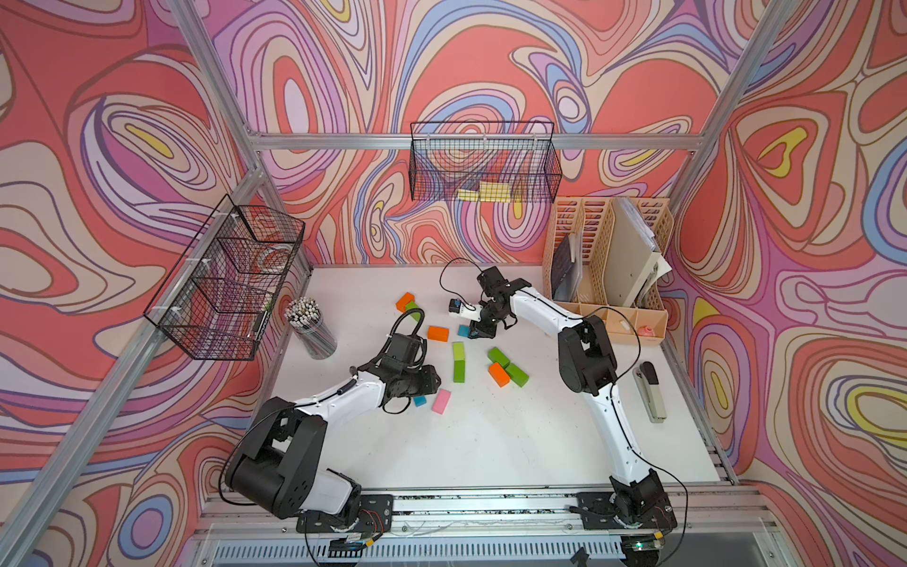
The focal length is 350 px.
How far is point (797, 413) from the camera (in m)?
0.681
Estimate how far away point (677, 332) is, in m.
1.056
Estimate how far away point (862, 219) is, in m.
0.572
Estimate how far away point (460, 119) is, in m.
0.897
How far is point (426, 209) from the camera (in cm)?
109.8
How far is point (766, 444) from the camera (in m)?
0.750
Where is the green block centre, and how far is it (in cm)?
(458, 367), 97.4 cm
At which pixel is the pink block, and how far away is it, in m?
(442, 397), 0.920 m
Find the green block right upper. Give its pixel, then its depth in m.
(495, 355), 0.988 m
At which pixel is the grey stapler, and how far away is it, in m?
(646, 376), 0.913 m
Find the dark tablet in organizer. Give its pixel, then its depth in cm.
(566, 275), 106.0 cm
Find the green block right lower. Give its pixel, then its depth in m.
(519, 377), 0.939 m
